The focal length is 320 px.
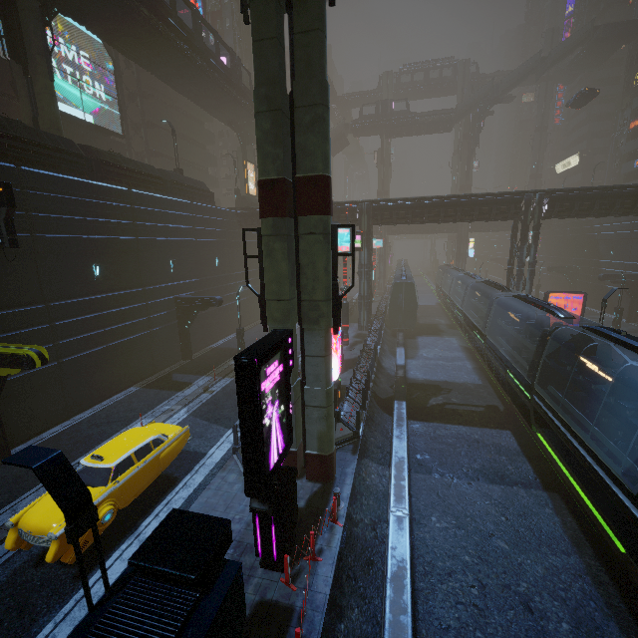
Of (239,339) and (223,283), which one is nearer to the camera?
(239,339)

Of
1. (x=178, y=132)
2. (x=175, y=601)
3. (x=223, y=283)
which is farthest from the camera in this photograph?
(x=178, y=132)

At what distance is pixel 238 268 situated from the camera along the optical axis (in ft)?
108

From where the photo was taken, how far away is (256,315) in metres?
37.5

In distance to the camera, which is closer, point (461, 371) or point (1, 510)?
point (1, 510)

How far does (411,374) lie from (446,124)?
5194 cm

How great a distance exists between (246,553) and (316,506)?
97.8 inches

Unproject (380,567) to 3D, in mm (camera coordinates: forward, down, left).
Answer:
(9375, 7310, -1802)

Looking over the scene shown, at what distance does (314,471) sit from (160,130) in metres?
40.6

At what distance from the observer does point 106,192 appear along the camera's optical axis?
17.8 meters

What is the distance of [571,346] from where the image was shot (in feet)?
40.8

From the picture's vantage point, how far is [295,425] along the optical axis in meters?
11.1

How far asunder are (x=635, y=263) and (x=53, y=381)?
161ft

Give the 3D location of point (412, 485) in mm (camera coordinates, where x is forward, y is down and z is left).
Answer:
(12641, 6617, -3693)

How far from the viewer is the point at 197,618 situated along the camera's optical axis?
4.26 metres

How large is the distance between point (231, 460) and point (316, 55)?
1378cm

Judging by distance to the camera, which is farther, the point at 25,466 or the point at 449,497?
the point at 449,497

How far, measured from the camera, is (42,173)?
14594 millimetres

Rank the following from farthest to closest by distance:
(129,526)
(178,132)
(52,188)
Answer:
(178,132) > (52,188) > (129,526)

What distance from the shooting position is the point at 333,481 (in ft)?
37.5

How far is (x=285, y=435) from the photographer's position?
862cm

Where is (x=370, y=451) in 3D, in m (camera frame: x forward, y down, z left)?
(14.07, 5.83, -2.26)

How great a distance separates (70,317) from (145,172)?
10899mm
